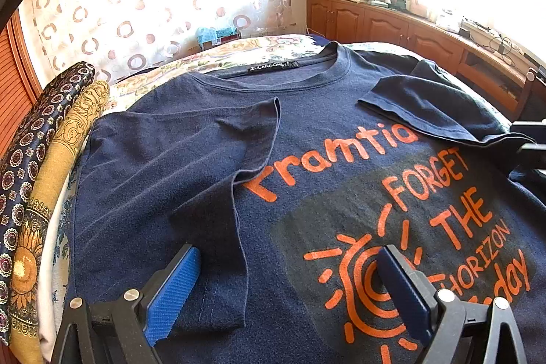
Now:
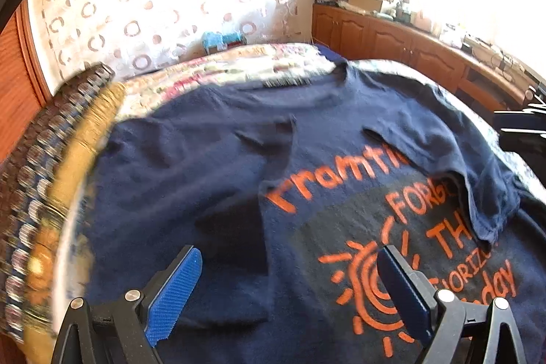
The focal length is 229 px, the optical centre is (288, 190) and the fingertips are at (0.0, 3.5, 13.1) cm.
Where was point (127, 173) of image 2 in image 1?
[106, 170]
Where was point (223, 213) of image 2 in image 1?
[197, 206]
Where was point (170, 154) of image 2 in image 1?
[149, 147]
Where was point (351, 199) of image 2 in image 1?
[342, 185]
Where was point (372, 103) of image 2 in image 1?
[365, 83]
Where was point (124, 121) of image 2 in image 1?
[105, 117]
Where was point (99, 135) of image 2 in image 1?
[81, 134]
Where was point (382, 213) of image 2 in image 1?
[379, 200]
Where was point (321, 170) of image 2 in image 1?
[308, 154]
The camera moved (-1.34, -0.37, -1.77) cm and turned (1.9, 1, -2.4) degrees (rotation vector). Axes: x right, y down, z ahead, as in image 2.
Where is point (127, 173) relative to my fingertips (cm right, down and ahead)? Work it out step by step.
Same point in image 1: (106, 170)
Lens distortion: too large to triangulate
Depth: about 16.0 cm
Right of the camera: about -13.8 cm
Down from the camera: about -1.5 cm
Offset = (right, down, depth) - fingertips = (-13.8, -1.5, 16.0) - (0.0, 3.5, 13.1) = (-13.8, -5.0, 2.9) cm
Between the fingers? no
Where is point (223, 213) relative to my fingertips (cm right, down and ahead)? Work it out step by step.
Same point in image 1: (197, 206)
Lens distortion: too large to triangulate
Depth: about 13.9 cm
Right of the camera: about -4.1 cm
Down from the camera: about 1.4 cm
Offset = (right, down, depth) - fingertips = (-4.1, 1.4, 13.9) - (0.0, 3.5, 13.1) = (-4.1, -2.1, 0.8) cm
Between the fingers? maybe
